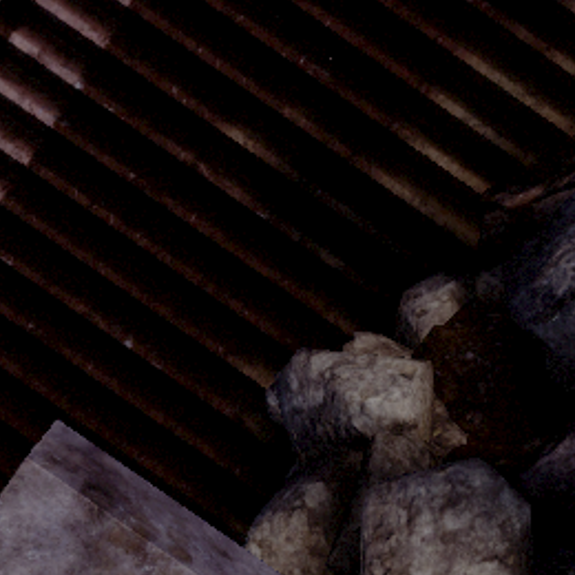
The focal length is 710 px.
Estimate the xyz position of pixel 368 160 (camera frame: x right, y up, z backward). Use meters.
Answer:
(0.79, 1.35, -7.72)

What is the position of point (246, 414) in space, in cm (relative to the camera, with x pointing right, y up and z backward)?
(-50, -141, -785)

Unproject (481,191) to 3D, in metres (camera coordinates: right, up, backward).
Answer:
(1.96, 1.01, -7.85)

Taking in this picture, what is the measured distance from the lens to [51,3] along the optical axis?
719cm

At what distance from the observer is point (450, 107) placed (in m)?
7.73

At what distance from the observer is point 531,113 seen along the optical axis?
785 cm

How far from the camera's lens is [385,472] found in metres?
5.29

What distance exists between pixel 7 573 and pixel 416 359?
3967 mm

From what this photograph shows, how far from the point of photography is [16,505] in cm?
300

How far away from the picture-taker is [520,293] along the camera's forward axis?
547 centimetres

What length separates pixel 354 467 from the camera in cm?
557

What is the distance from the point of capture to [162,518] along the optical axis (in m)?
3.38

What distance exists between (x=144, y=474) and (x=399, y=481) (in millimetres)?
4275

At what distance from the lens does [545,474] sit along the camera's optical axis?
4.95 m
